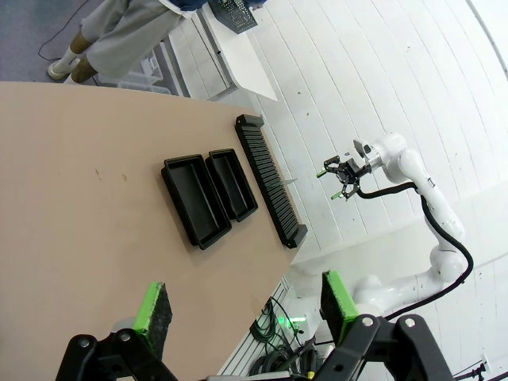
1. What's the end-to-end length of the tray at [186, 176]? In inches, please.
7.4 inches
